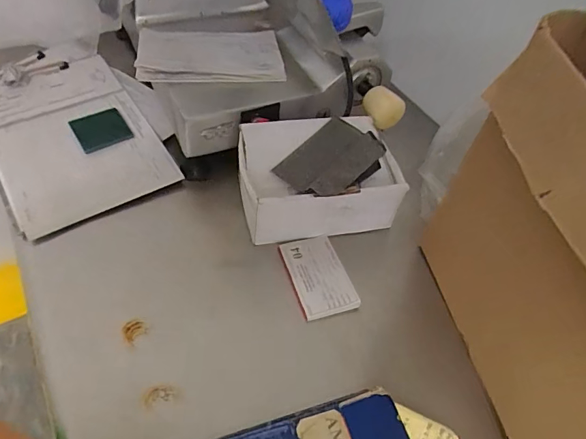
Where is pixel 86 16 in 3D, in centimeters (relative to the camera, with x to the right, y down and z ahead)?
(-34.1, -33.8, 70.7)

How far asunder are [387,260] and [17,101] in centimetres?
63.8

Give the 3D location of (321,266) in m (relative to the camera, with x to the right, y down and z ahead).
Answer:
(0.037, 0.060, 0.550)

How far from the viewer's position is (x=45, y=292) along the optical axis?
506 millimetres

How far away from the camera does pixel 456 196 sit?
0.53m

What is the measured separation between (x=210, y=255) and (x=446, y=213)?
0.31 meters

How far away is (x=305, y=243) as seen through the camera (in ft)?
1.87

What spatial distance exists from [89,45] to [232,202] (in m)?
0.41

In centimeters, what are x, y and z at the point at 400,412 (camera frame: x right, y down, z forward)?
(10.6, 19.0, 41.9)

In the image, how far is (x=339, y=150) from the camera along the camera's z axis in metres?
0.57

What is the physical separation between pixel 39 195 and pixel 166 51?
1.060ft

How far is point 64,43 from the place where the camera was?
75.5 cm

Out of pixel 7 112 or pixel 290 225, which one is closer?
pixel 290 225

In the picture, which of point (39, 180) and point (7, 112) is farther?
point (7, 112)

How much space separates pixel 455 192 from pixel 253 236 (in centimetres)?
26.0

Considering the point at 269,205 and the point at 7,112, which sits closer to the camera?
the point at 269,205

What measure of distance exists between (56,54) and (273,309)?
63.6 cm

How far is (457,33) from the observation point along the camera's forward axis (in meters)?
1.10

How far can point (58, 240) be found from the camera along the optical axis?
555mm

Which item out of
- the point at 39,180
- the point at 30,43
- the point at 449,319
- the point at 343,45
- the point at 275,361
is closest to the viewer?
the point at 275,361

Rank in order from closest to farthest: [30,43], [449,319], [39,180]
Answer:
[449,319], [39,180], [30,43]

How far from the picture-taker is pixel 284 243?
57.3 centimetres

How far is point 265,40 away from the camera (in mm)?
686
